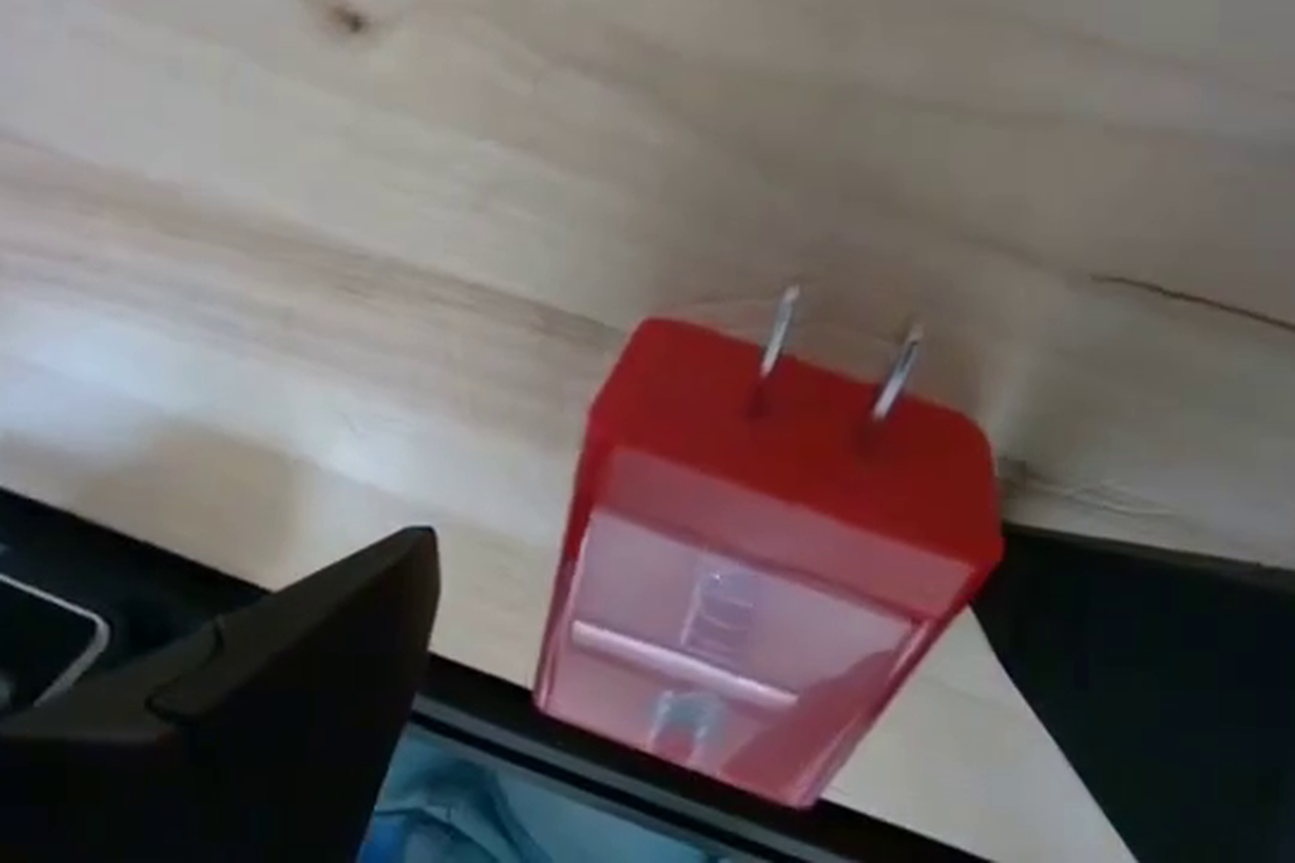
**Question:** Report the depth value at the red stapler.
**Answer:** 0.085 m

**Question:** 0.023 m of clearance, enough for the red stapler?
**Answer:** no

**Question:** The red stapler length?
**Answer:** 0.063 m

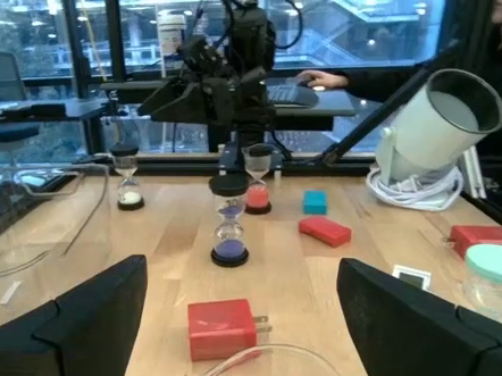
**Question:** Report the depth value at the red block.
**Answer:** 0.300 m

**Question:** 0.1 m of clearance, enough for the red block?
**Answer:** yes

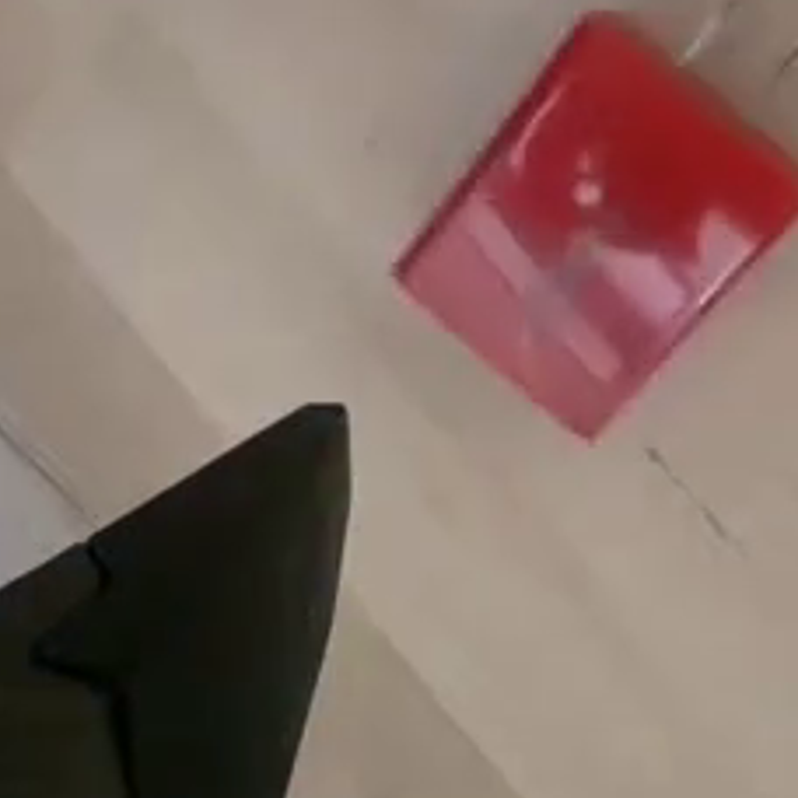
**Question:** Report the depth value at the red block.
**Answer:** 0.180 m

